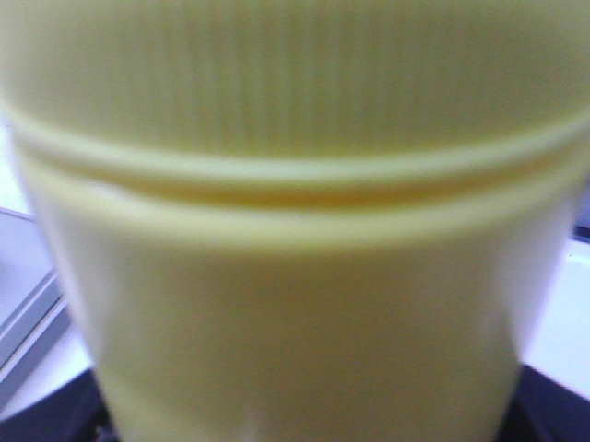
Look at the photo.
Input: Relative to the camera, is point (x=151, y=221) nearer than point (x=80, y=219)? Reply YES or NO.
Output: YES
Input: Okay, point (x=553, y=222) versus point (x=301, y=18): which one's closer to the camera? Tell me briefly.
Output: Should be point (x=301, y=18).
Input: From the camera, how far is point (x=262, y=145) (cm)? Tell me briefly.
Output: Estimated at 17.2 centimetres.
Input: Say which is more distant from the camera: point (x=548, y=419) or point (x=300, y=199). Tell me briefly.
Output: Probably point (x=300, y=199).
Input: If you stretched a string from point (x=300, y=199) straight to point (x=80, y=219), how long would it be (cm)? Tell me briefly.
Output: Somewhere around 7.8 centimetres.
